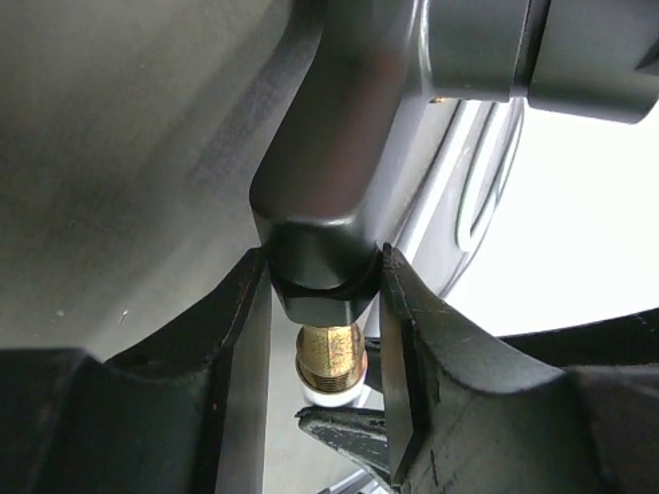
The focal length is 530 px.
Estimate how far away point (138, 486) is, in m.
0.051
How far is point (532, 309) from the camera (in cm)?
77.8
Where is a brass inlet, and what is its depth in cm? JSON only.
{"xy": [330, 352], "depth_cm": 14.8}
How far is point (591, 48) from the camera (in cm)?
12.7
